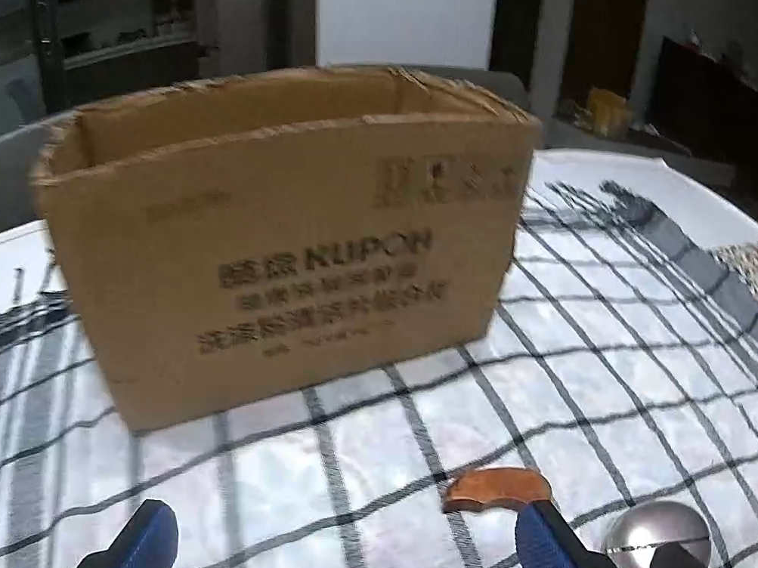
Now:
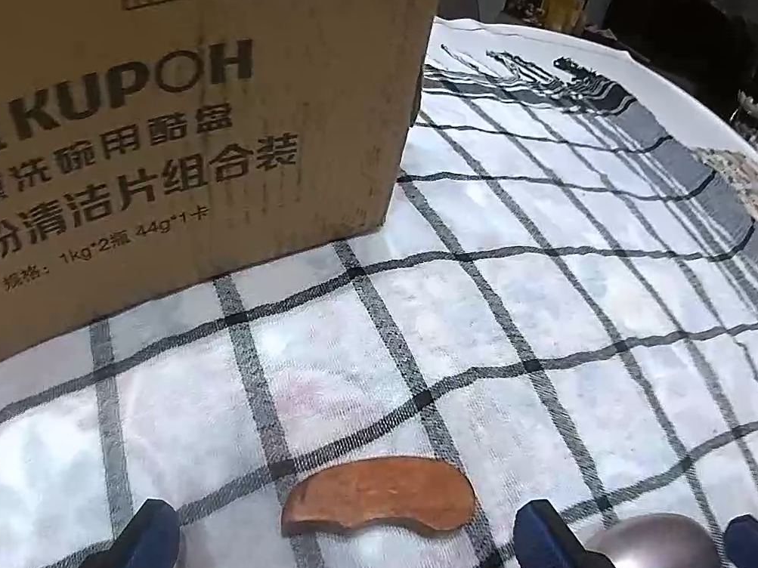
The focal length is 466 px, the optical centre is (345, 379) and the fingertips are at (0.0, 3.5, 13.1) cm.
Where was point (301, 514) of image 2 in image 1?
[454, 496]
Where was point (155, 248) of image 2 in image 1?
[356, 343]
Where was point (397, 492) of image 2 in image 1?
[507, 486]
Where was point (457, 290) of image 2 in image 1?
[534, 376]
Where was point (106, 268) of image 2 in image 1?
[325, 353]
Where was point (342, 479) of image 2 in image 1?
[476, 479]
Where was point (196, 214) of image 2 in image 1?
[385, 324]
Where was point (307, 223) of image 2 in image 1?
[443, 334]
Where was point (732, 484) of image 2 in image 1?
[726, 497]
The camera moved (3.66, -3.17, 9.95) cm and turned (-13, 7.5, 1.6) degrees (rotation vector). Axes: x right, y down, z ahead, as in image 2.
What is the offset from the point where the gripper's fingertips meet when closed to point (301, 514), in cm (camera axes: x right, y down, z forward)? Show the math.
In image 1: (454, 496)
Lens distortion: small
With the camera's turn undone = (454, 496) rotated by (13, -7.5, -1.6) degrees = (390, 384)
Disparity in y = 384 - 514 = -130 px
Pixels from centre = 384 - 379 = 5 px
Depth = (focal length × move down - pixels from centre × move ahead) / disparity = (466 × (-3.17) - 5 × 9.95) / (-130) = (-1477.22 - 49.75) / (-130) = -1526.97 / (-130) = 11.7 cm
Right of the camera ≈ -1.2 cm
Down from the camera ≈ 3.6 cm
From the fingertips = (right, down, depth) - fingertips = (-1.2, 3.6, 11.7) - (0.0, 3.5, 13.1) = (-1.2, 0.1, -1.4) cm
Between the fingers? yes
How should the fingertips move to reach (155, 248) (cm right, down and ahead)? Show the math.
In image 1: (356, 343)
Lens distortion: too large to triangulate
Depth by eye ≈ 14.2 cm
Right of the camera ≈ -6.4 cm
Down from the camera ≈ -4.4 cm
From the fingertips = (right, down, depth) - fingertips = (-6.4, -4.4, 14.2) - (0.0, 3.5, 13.1) = (-6.4, -7.9, 1.1) cm
Between the fingers? no
